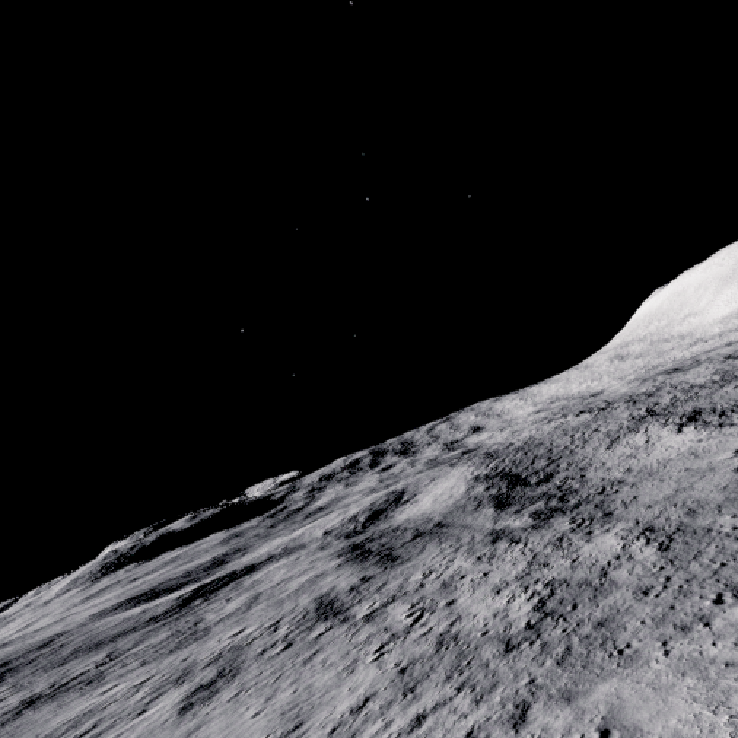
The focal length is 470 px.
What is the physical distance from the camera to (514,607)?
16571mm

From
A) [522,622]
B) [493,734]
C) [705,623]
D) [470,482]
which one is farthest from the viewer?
[470,482]

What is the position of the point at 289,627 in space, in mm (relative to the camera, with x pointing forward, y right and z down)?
(26409, -4515, 15065)

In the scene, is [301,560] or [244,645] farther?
[301,560]

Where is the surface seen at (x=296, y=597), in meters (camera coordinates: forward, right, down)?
(33.05, -5.11, 16.61)

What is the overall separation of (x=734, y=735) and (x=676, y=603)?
6665 millimetres

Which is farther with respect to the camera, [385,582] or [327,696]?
[385,582]

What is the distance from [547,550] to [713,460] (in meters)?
15.1

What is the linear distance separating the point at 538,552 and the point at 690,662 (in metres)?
14.4

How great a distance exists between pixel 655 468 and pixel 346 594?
2344 cm

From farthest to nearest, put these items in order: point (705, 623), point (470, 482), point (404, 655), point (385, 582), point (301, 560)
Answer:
1. point (470, 482)
2. point (301, 560)
3. point (385, 582)
4. point (404, 655)
5. point (705, 623)

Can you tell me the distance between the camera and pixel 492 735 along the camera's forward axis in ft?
29.6

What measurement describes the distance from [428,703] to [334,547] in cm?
3914

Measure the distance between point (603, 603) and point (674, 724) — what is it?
7.58 metres

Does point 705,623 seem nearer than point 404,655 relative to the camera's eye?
Yes

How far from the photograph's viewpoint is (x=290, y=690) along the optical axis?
17.1m

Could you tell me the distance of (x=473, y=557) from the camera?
1032 inches

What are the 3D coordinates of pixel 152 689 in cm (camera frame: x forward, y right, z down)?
(2487, -1161, 1741)

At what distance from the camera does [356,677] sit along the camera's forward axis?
1575 cm

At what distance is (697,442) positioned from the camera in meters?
35.3

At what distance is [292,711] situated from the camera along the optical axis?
15.1m

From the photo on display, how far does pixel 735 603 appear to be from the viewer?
1092 cm

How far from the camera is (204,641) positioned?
30.8 meters
